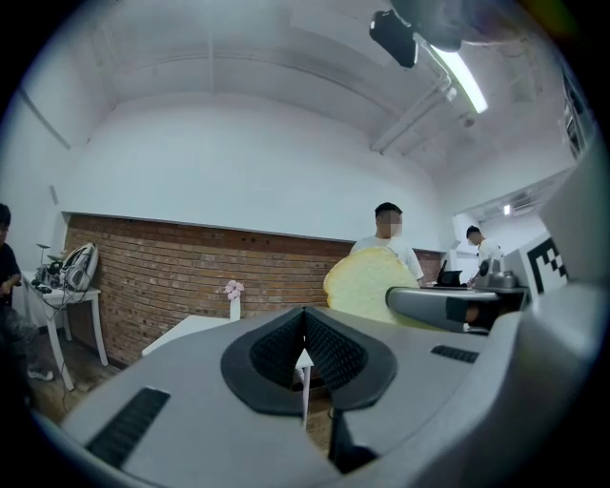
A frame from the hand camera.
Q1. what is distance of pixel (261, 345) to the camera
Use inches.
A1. 2.5 in, roughly.

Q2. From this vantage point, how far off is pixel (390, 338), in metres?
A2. 0.060 m from the camera.

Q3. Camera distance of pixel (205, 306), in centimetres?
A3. 90.2 cm or so.

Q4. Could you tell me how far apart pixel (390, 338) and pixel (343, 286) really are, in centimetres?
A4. Roughly 10.8 cm in a straight line.

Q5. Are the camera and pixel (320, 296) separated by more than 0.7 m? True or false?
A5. True.

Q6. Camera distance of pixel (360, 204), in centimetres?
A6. 140.4 cm from the camera.

